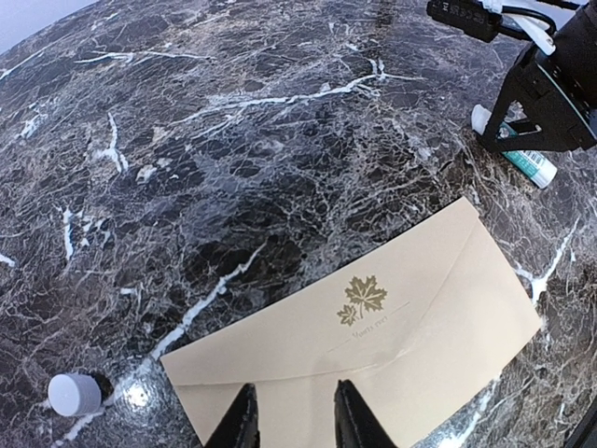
If the robot finishes with the teal-labelled glue stick at <534, 163> and moves on to the envelope at <423, 319>, is its sideways motion in the image to the right or left? Left.
A person faces the camera. To push the white cap at <73, 392> toward the teal-labelled glue stick at <534, 163>, which way should they slide it, their right or left? Left.
If this photo were placed immediately to the right of another photo, would the white cap at <73, 392> be closer to the join than to this photo's outer edge? Yes.
Would `dist(the teal-labelled glue stick at <534, 163>) > dist(the white cap at <73, 392>)` evaluate to true, with dist measured from the camera? Yes.
